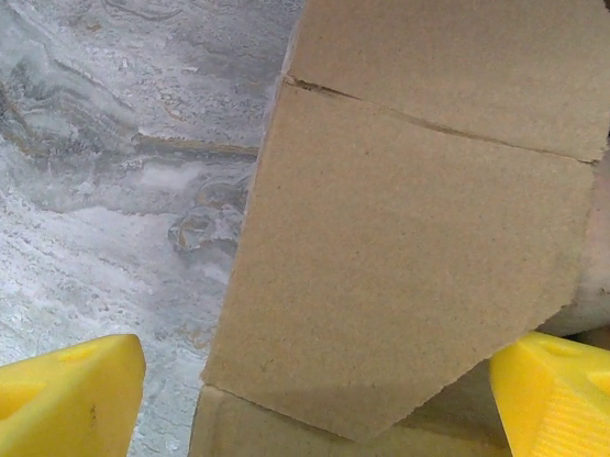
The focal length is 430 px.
Q1. Figure out whether the box at x=440, y=119 lies left or right of the hand. Tell me briefly.
A1. Right.

Q2. Point the gripper at the box at x=440, y=119: going by the camera picture, up or down? Answer in a sentence.
A2. The answer is up.

